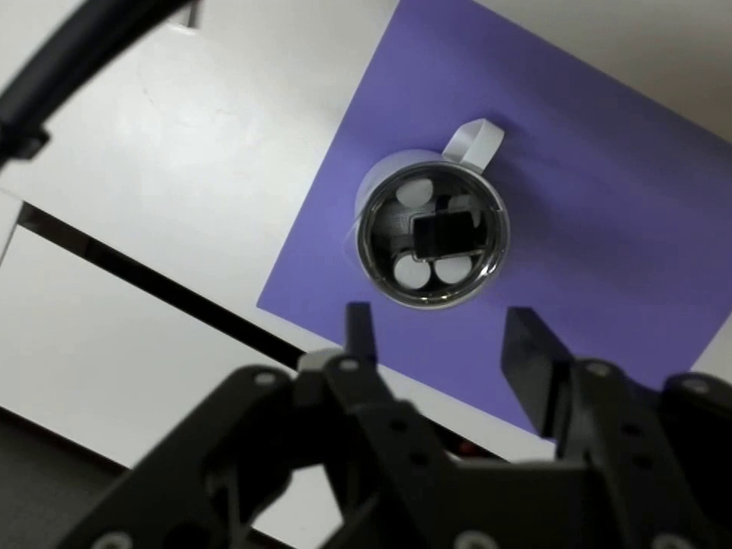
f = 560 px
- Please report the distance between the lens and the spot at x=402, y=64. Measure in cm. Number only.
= 37.9
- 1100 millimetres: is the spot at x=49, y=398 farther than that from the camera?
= no
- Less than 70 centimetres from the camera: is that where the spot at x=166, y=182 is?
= yes
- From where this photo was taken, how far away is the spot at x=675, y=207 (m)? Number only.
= 0.412
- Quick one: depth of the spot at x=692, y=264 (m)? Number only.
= 0.425
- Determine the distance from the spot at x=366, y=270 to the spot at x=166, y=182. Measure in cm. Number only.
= 17.7
